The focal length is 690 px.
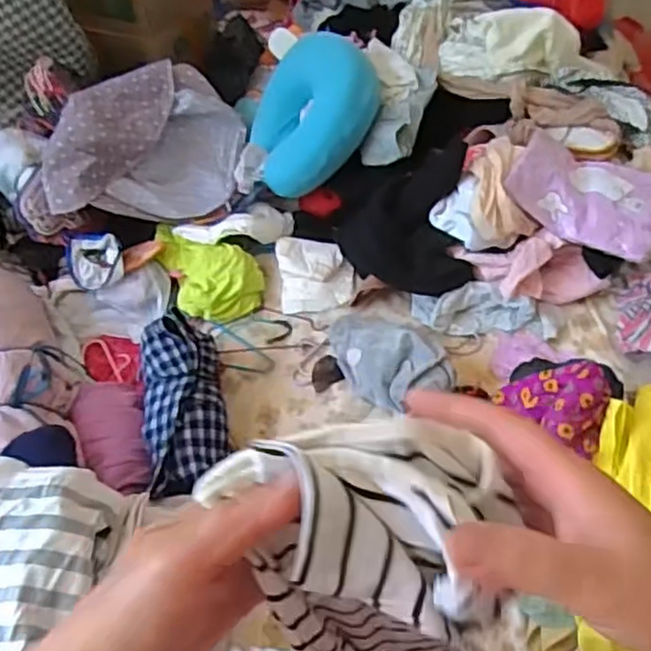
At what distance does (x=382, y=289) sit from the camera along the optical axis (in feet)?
3.770

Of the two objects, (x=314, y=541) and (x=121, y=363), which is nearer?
(x=314, y=541)

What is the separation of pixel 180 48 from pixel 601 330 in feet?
3.283

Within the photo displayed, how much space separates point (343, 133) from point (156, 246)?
36.6 cm

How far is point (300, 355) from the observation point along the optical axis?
108.6cm

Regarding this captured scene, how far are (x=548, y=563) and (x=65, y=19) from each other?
4.314 feet

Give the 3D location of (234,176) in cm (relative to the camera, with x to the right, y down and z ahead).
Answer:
(-16.7, -27.7, 131.3)

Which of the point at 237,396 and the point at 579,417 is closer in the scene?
the point at 579,417

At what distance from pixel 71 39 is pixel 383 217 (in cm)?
68.3

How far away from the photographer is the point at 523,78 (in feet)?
3.825

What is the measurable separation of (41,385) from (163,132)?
1.770 feet

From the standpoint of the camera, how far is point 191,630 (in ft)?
0.907

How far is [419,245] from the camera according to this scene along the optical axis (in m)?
1.080

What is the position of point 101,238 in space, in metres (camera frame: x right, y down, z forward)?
(-0.366, -0.144, 1.180)

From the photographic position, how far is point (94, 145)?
119.5 centimetres

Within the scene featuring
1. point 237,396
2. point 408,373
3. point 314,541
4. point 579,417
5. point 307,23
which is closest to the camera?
point 314,541

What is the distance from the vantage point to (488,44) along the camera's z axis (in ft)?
3.849

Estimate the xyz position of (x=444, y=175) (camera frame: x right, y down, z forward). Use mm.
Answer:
(188, -236, 1083)

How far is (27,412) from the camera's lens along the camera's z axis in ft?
3.050

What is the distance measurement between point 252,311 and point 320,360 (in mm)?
151

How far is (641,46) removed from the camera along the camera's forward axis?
1.839m

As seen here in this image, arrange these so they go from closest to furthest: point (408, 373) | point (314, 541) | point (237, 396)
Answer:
point (314, 541)
point (408, 373)
point (237, 396)

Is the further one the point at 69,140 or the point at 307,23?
the point at 307,23
